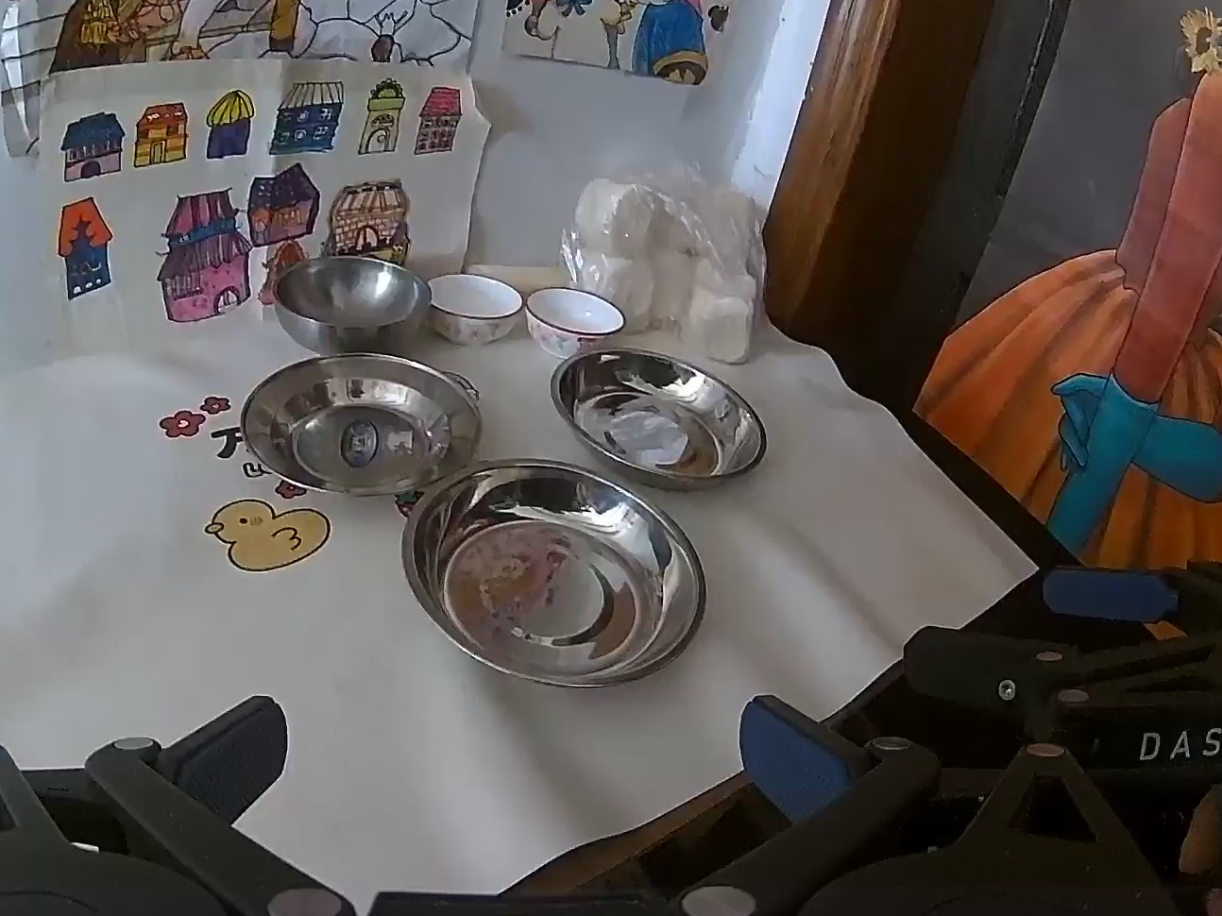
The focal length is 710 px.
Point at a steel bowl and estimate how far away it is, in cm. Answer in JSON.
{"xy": [550, 574], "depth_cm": 40.6}
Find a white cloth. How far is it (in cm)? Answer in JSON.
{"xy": [434, 771], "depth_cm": 30.9}
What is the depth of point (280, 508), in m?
0.412
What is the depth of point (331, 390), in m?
0.489
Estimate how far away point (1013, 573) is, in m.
0.494
